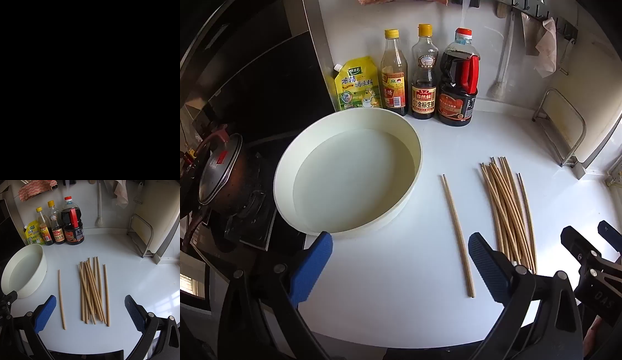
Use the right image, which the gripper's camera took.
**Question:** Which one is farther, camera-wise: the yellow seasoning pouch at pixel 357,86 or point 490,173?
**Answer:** I'd go with the yellow seasoning pouch at pixel 357,86.

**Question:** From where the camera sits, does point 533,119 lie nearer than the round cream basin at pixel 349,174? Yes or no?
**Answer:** No.

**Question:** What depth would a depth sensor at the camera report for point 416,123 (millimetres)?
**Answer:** Depth: 432 millimetres.

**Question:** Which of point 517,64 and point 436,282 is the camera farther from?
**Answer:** Probably point 517,64.

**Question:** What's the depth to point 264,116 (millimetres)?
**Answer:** The camera is 389 millimetres from point 264,116.

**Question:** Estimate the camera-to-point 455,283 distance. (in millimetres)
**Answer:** It's about 231 millimetres away.

